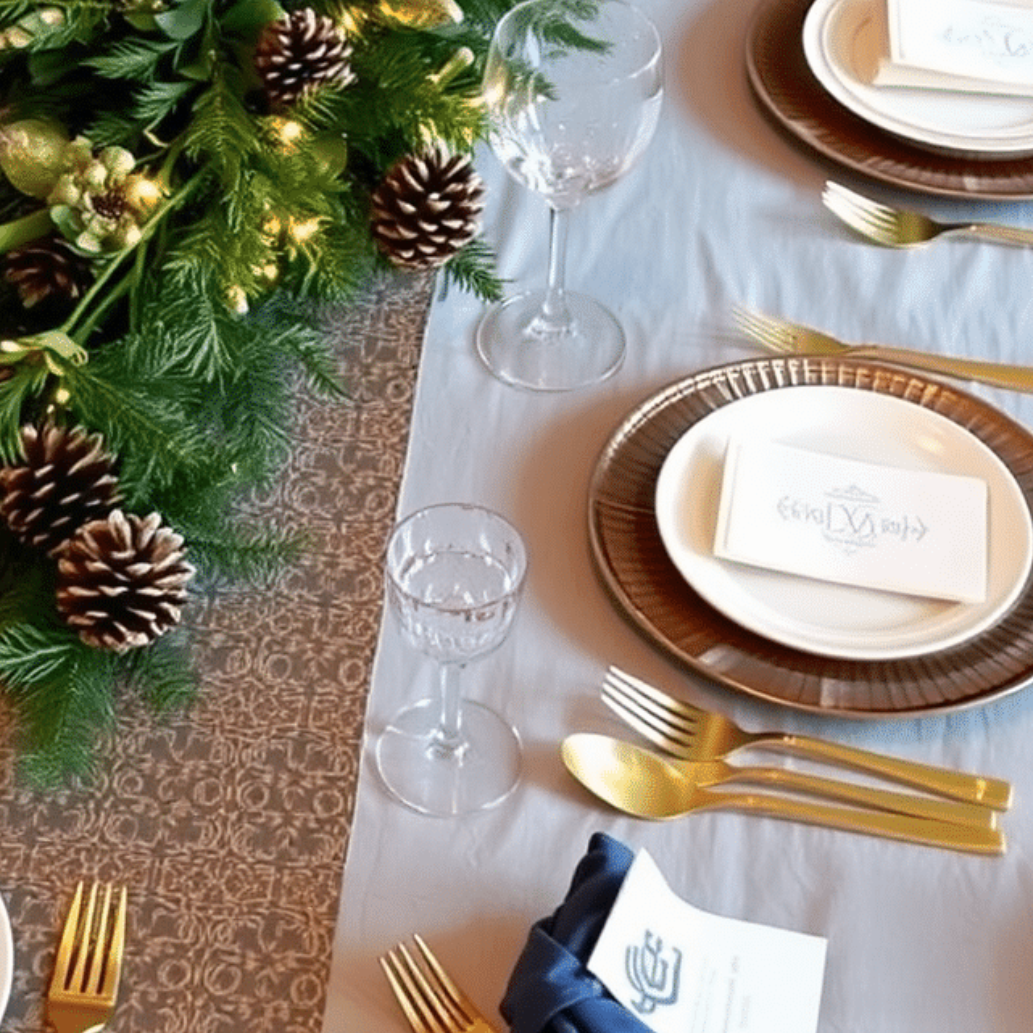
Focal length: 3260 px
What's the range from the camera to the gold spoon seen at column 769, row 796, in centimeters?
164.9 centimeters
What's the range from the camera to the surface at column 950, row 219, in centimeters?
196.7 centimeters
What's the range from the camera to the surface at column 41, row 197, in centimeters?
180.5 centimeters
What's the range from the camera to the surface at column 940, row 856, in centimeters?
162.2 centimeters
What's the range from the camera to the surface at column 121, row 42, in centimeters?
184.2 centimeters
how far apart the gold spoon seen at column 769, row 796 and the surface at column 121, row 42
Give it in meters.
0.552 meters
